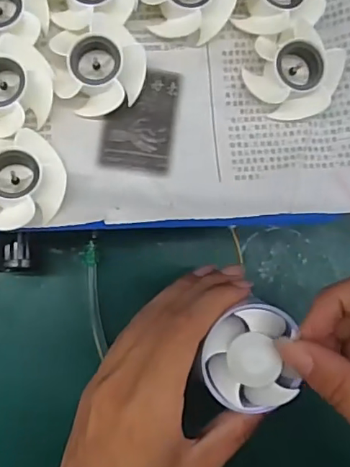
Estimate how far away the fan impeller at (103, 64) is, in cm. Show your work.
Endpoints: (95, 12), (95, 118)
Physical span ≈ 4.9 cm
Span in the image = 118 - 12 = 106 px
Focal length ≈ 510 px
Depth = focal length × physical span / span in the image = 510 × 4.9 / 106 = 23.6 cm
